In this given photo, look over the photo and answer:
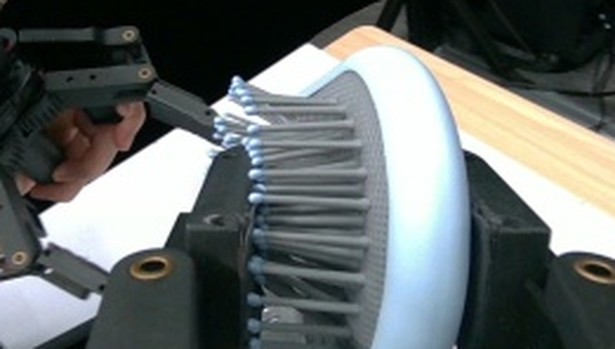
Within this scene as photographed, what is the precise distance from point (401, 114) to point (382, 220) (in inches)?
0.68

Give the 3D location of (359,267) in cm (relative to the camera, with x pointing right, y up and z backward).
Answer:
(0.8, -1.5, -8.4)

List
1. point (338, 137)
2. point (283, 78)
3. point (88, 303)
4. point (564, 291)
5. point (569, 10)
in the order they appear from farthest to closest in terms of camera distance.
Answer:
point (569, 10) > point (283, 78) > point (88, 303) > point (338, 137) > point (564, 291)

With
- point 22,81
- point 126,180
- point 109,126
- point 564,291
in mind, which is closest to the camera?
point 564,291

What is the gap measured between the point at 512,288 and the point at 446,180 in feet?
0.059

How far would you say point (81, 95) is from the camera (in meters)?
0.223

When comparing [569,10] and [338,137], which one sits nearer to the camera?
[338,137]

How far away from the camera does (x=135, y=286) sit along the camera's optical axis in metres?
0.064

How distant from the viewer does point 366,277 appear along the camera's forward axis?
0.082 metres

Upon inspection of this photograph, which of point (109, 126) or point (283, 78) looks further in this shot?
point (283, 78)

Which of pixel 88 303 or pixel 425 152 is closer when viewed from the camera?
pixel 425 152

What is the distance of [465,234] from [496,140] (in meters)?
0.504

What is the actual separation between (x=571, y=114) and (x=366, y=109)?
152.2 cm

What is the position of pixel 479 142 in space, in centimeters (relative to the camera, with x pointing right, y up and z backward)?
(17.4, 3.3, -52.5)

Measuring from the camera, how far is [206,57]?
1416mm

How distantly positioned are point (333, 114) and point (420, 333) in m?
0.042

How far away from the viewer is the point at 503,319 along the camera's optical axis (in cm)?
7.7

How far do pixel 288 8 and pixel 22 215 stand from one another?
4.584ft

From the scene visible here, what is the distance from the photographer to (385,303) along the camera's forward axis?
77 millimetres

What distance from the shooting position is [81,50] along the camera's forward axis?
0.222m

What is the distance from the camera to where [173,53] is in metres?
1.345

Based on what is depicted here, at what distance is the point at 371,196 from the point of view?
0.084 m

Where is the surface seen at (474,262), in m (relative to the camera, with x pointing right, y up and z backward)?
(0.025, -0.013, -0.079)
